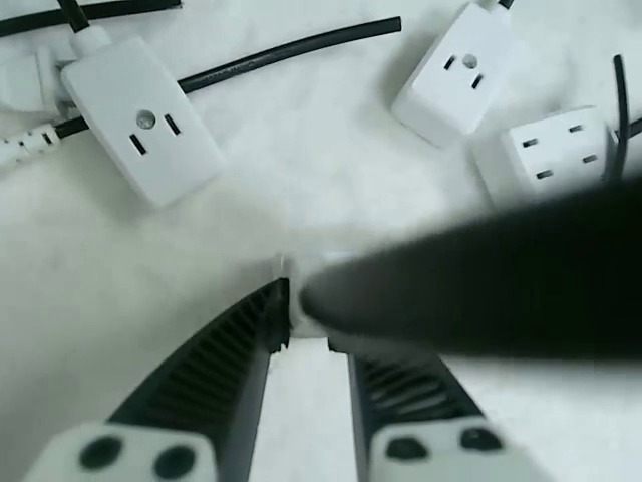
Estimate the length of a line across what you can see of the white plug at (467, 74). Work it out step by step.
Actual size ≈ 2.9 cm
Opposite edges: (430, 49), (496, 94)
Size in the image = √((496 - 430)² + (94 - 49)²) = 80 px
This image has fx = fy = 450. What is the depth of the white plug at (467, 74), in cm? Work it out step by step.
Distance from the camera = focal length × actual size / size in the image = 450 × 2.9 / 80 = 16.3 cm
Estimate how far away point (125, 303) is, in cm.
14.9
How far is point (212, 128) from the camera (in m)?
0.165
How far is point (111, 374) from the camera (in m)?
0.145
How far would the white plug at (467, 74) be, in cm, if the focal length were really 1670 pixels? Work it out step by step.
Distance from the camera = focal length × actual size / size in the image = 1670 × 2.9 / 80 = 60.5 cm
